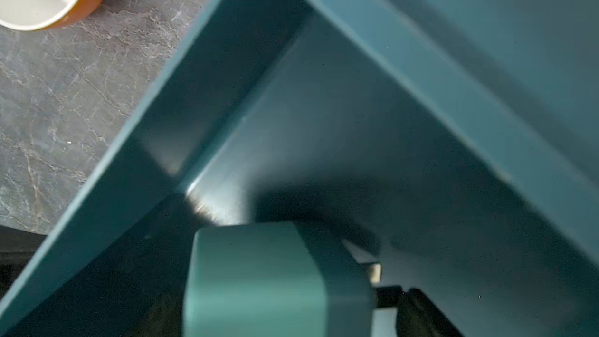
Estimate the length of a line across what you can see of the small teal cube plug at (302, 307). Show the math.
True size ≈ 4.3 cm
Opposite edges: (183, 316), (376, 303)
Size in pixels = √((376 - 183)² + (316 - 303)²) = 193 px
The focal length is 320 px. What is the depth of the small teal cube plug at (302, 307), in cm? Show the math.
Depth = focal length · true size / size in pixels = 320 · 4.3 / 193 = 7.1 cm
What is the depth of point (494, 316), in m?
0.105
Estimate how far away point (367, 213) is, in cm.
10.9
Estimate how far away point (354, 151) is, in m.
0.108
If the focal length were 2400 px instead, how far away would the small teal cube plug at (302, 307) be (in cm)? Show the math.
Depth = focal length · true size / size in pixels = 2400 · 4.3 / 193 = 53.5 cm
